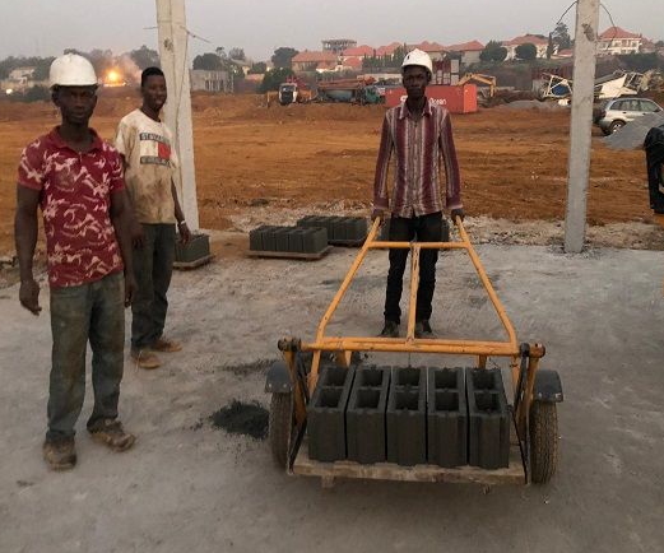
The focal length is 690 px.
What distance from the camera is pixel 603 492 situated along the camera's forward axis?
11.0 feet

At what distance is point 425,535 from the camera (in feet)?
9.94

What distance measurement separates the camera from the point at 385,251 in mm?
8604

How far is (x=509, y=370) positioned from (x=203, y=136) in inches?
956

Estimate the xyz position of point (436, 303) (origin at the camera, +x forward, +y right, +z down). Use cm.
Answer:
(637, 97, 25)

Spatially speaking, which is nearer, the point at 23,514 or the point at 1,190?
the point at 23,514

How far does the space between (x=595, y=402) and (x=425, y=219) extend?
185 cm

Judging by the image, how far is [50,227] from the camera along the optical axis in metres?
3.39

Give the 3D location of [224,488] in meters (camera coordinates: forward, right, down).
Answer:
(3.44, -0.53, 1.05)

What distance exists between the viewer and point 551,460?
3.28m

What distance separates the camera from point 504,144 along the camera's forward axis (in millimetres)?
23426

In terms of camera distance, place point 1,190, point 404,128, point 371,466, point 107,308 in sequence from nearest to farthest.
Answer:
1. point 371,466
2. point 107,308
3. point 404,128
4. point 1,190

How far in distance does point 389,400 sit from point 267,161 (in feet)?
56.8

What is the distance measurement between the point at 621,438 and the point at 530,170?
14312 millimetres

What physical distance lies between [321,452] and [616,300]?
4217 millimetres

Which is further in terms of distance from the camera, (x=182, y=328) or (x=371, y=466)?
(x=182, y=328)

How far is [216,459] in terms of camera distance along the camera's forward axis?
3.73m

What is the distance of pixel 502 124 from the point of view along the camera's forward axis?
3067cm

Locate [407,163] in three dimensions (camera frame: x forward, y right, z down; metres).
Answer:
(5.20, 0.57, -0.86)

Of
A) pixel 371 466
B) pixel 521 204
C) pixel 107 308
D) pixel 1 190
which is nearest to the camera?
pixel 371 466

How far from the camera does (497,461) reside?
119 inches

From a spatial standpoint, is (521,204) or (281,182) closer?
(521,204)

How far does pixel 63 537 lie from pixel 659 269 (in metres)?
6.42
